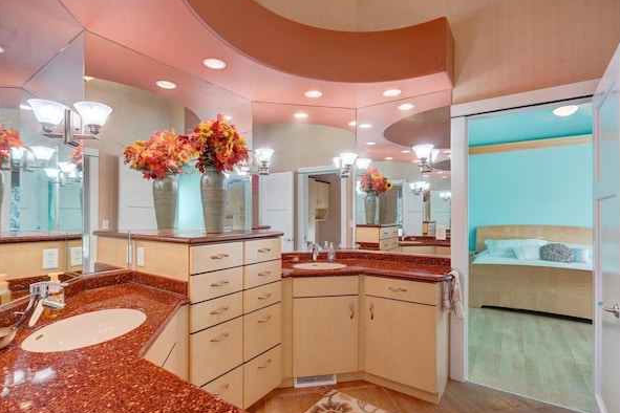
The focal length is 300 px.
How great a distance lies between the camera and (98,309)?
1326 mm

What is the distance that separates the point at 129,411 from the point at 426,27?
9.12 feet

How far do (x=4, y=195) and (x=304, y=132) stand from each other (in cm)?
244

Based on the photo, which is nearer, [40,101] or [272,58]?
[40,101]

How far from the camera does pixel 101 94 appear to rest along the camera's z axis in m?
2.05

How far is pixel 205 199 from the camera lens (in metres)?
1.98

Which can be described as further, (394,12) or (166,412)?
(394,12)

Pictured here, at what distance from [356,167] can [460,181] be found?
0.96 m

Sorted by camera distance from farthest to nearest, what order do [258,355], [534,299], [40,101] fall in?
1. [534,299]
2. [258,355]
3. [40,101]

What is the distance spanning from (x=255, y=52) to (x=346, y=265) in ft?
5.86

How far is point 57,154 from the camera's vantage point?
57.7 inches

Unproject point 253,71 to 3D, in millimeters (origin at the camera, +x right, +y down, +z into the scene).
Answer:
(-411, -964, 2186)

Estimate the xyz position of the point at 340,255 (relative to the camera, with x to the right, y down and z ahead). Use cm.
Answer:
(30, 49, 300)

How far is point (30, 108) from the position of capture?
128cm

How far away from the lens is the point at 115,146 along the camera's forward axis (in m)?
2.18

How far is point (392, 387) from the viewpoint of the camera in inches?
91.0

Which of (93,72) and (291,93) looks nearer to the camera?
(93,72)

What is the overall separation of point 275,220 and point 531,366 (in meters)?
2.65

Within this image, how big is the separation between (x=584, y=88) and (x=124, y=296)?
3.14m

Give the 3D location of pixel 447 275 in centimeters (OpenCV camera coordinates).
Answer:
(100, 50, 223)

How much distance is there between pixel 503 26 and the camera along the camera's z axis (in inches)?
95.6

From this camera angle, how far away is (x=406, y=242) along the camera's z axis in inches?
115

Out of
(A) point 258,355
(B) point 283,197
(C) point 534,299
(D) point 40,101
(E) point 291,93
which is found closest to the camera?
(D) point 40,101
